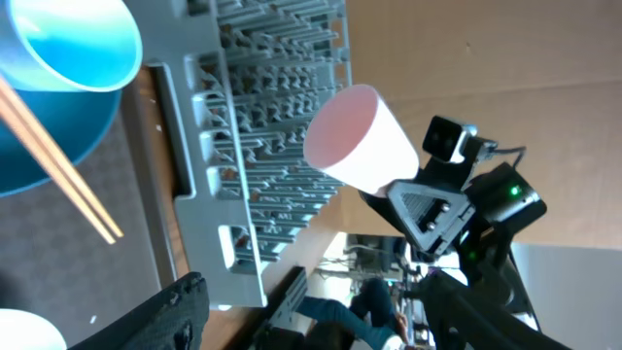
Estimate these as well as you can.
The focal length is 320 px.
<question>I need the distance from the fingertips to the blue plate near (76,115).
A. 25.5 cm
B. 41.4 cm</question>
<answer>A</answer>
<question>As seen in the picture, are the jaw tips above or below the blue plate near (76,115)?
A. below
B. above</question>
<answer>A</answer>
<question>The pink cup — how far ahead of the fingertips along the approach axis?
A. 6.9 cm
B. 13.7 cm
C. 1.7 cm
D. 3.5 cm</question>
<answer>B</answer>
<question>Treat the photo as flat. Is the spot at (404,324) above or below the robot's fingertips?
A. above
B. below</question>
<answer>B</answer>
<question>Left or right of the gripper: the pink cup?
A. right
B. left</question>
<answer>A</answer>
